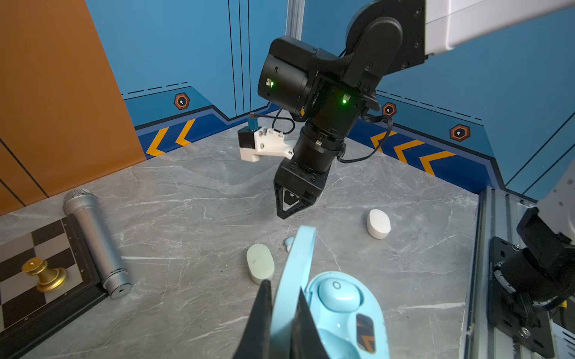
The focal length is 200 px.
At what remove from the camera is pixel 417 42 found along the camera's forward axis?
0.588ft

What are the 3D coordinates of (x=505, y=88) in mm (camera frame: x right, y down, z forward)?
(531, -191, 474)

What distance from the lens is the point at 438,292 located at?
33.7 cm

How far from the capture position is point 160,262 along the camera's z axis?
339mm

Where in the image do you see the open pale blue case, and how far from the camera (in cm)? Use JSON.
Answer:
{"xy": [367, 313], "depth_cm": 10.0}

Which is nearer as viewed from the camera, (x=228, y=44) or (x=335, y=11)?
(x=228, y=44)

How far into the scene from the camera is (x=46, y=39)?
1.145 feet

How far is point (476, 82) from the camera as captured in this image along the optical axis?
50.1 cm

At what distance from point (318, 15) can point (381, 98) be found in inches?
13.33

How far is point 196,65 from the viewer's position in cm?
56.4

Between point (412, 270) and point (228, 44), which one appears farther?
point (228, 44)

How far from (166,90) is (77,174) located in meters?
0.276

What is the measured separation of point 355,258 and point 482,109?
50.5 centimetres

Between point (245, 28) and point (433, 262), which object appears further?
point (245, 28)

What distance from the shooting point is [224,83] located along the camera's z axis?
65.2 centimetres

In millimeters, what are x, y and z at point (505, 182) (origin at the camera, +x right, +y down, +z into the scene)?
(606, 19, 541)

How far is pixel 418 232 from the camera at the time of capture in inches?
16.78

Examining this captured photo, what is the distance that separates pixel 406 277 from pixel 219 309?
315 mm
